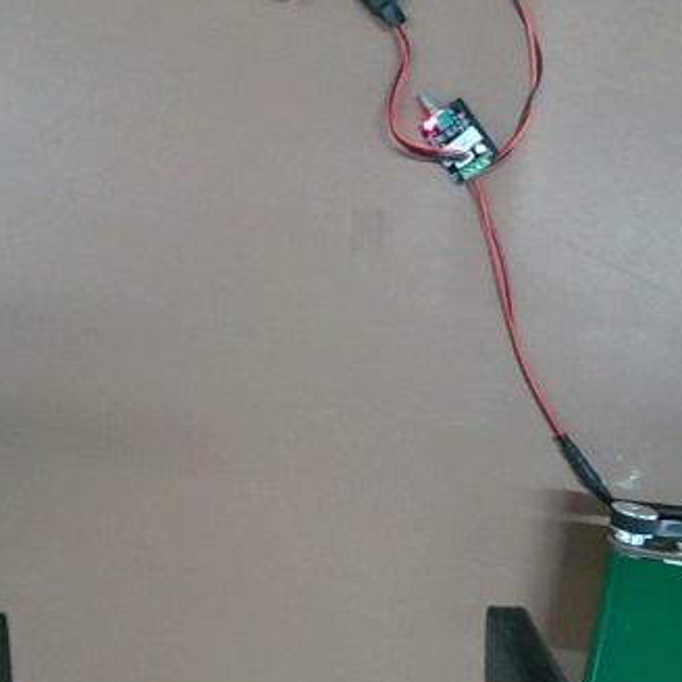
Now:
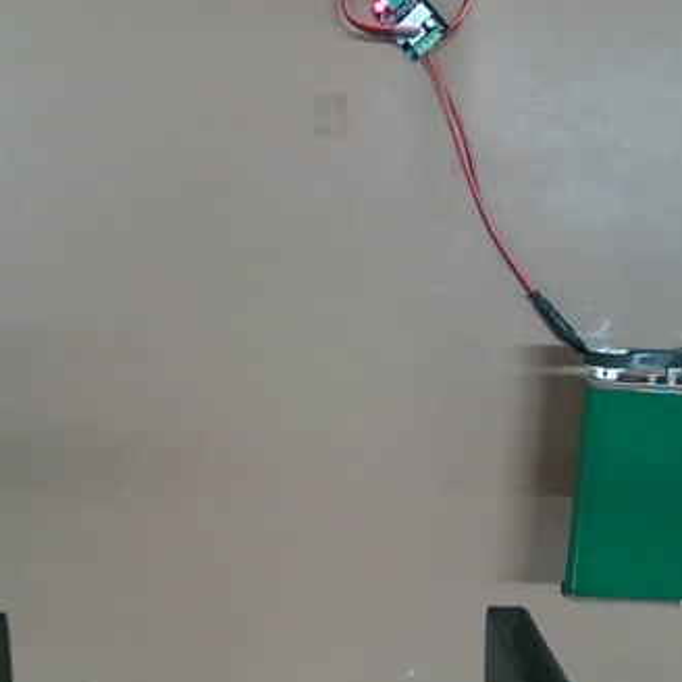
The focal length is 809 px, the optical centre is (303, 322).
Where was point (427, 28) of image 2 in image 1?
[476, 152]
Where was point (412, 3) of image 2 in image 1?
[463, 125]
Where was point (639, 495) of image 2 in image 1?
[656, 671]
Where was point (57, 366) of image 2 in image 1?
[54, 462]
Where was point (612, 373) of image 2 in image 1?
[638, 538]
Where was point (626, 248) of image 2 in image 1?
[664, 398]
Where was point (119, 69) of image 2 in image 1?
[152, 164]
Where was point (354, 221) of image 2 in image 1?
[380, 343]
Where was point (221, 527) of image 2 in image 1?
[208, 647]
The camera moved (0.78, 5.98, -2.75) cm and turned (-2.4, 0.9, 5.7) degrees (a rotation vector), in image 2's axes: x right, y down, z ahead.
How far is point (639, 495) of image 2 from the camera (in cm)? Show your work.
Match in image 1: (656, 671)
Lens distortion: small
With the camera's turn undone = (656, 671) rotated by (2.4, -0.9, -5.7) degrees = (666, 594)
Parallax in y = 594 - 495 = 99 px
Pixels from centre = 594 - 322 = 272 px
Depth = (focal length * move down - pixels from centre * move ahead) / parallax = (809 * 5.98 - 272 * (-2.75)) / 99 = (4837.82 - (-748)) / 99 = 5585.82 / 99 = 56.4 cm
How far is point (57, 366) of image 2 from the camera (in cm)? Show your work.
Match in image 1: (54, 462)
Lens distortion: small
With the camera's turn undone = (54, 462) rotated by (2.4, -0.9, -5.7) degrees = (55, 453)
Parallax in y = 453 - 366 = 87 px
Pixels from centre = 453 - 322 = 131 px
Depth = (focal length * move down - pixels from centre * move ahead) / parallax = (809 * 5.98 - 131 * (-2.75)) / 87 = (4837.82 - (-360.25)) / 87 = 5198.07 / 87 = 59.7 cm
